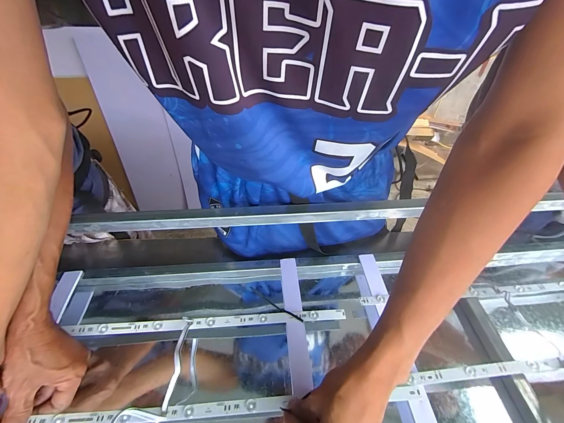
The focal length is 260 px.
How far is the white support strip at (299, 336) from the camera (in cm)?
40.4
